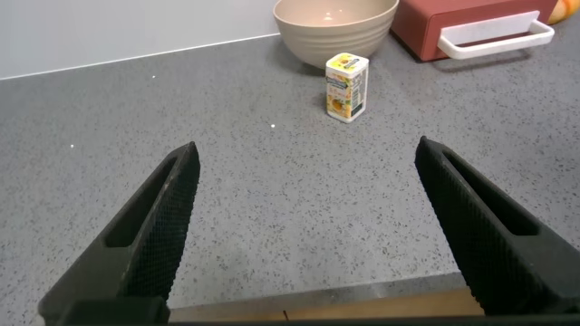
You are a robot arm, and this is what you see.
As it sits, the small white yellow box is 8 cm tall.
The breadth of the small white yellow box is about 5 cm.
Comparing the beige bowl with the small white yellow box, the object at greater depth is the beige bowl.
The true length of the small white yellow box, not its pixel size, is 9 cm.
